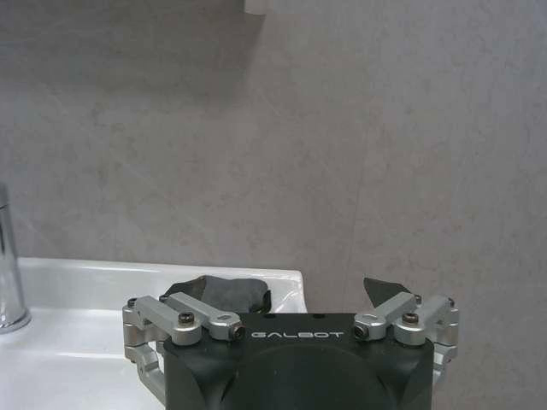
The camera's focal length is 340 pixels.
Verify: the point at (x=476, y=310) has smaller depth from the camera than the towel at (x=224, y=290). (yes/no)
No.

